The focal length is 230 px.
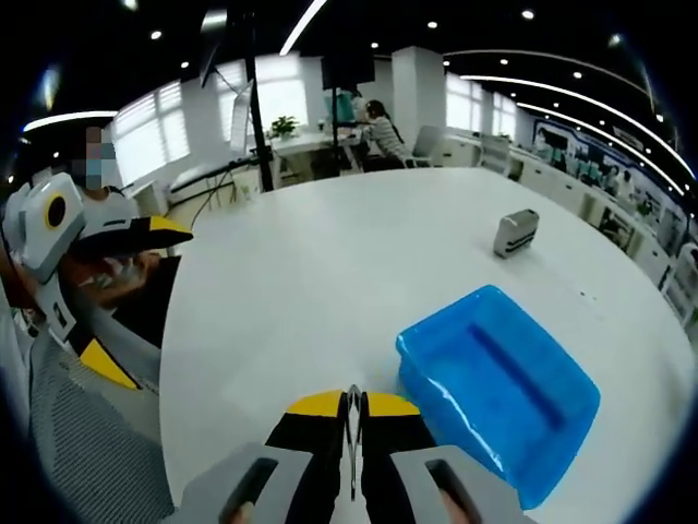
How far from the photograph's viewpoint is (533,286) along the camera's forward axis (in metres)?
0.261

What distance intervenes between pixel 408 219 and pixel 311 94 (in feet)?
14.071

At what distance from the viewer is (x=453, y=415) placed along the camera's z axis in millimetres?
120

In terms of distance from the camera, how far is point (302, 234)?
38.4 cm

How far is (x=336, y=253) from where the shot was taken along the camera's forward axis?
33.3 cm

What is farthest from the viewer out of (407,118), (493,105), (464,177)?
(493,105)

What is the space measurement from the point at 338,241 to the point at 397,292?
0.460 ft

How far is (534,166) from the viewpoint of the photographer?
5.373 feet

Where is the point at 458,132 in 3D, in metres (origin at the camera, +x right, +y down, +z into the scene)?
(2.505, -3.448, 4.162)

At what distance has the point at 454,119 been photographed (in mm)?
3950

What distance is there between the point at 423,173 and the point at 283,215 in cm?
52.3

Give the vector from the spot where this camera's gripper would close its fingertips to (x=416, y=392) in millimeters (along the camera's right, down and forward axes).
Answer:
(47, 28, 38)

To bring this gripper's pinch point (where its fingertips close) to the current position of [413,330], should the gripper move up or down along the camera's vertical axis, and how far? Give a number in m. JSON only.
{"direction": "up", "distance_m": 0.025}

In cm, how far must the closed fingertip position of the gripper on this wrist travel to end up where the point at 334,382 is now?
6.8

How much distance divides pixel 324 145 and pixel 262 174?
1.323 m

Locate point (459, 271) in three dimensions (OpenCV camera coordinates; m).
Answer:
(0.149, -0.012, 0.293)

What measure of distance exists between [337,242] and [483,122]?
638.2 cm

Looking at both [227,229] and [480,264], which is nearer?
[480,264]

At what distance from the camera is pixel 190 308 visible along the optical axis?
255mm

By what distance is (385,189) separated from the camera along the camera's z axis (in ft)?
1.836

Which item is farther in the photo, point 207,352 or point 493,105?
point 493,105

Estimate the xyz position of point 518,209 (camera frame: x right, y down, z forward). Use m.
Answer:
(0.460, -0.195, 0.491)

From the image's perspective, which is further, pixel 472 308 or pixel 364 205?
pixel 364 205

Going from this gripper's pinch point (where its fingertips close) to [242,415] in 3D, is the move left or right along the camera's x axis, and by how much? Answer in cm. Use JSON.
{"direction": "left", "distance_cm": 9.8}

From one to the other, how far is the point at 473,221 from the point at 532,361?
0.339m

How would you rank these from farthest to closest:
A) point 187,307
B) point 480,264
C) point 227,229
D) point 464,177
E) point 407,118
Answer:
1. point 407,118
2. point 464,177
3. point 227,229
4. point 480,264
5. point 187,307

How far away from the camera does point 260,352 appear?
0.209 metres
